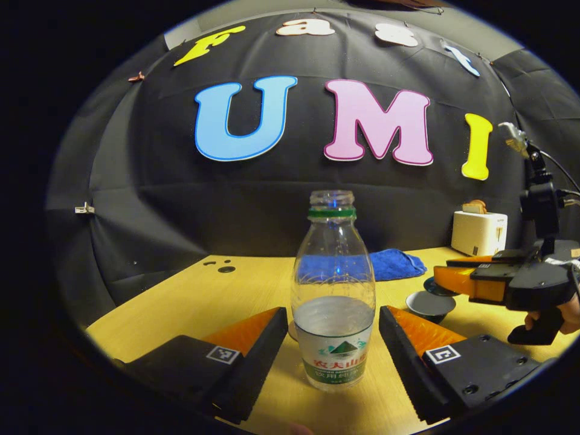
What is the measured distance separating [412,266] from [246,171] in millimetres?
545

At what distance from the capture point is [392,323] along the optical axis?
0.098 meters

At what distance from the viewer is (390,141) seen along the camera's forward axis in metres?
0.479

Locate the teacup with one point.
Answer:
(429, 304)

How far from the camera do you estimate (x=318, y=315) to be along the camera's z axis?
0.108 metres

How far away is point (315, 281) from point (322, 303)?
1.7 centimetres

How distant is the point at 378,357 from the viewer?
165 millimetres

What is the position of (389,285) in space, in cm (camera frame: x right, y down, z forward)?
(21.5, 17.5, 37.2)

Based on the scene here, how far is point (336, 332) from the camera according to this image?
4.03 inches

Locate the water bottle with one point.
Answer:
(334,302)

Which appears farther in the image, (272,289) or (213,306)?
(272,289)

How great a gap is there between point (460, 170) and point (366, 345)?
72.3 cm

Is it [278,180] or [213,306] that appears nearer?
[213,306]

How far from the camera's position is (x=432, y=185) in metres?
0.510

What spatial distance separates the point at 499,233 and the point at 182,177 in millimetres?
1060

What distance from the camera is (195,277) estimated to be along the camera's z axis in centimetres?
46.6

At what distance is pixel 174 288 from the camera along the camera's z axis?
0.393 m

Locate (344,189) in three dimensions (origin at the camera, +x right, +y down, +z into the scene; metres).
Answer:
(0.151, -0.092, 0.538)

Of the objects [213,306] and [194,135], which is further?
[194,135]
